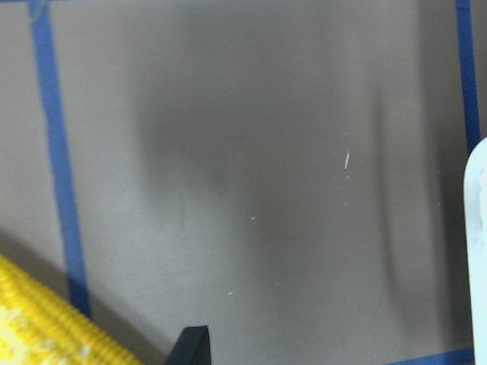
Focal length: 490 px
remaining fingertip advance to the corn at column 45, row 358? About 6.0 cm.
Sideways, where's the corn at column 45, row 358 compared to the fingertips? 13.8 cm left.
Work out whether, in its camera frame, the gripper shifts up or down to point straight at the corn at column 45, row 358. Down.
